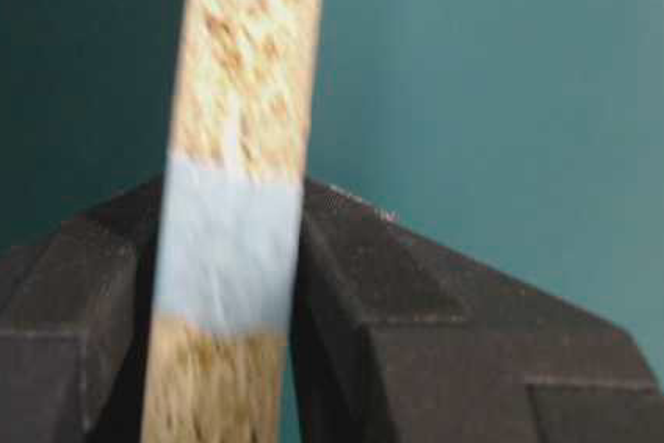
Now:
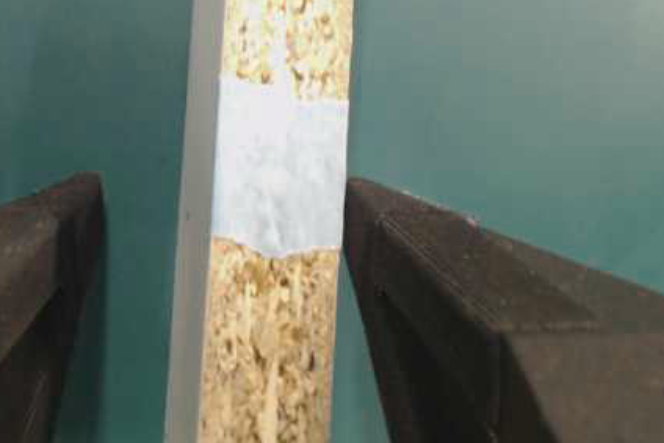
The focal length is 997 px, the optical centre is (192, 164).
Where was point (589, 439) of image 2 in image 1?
on the gripper
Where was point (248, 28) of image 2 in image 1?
moved
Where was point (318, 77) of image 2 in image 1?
moved
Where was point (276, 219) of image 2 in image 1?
moved
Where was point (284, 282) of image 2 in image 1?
moved
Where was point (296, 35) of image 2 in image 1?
moved
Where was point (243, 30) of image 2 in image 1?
moved
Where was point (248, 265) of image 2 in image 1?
moved
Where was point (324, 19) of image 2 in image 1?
moved
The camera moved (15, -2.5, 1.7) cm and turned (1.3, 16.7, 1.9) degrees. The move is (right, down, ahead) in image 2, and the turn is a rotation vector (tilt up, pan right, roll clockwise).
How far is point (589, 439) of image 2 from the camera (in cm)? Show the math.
In image 1: it moves with the camera, so can't triangulate
Depth by eye ~ 6.5 cm
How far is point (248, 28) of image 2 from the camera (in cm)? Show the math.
In image 1: it moved, so can't triangulate
Depth by eye ~ 8.0 cm
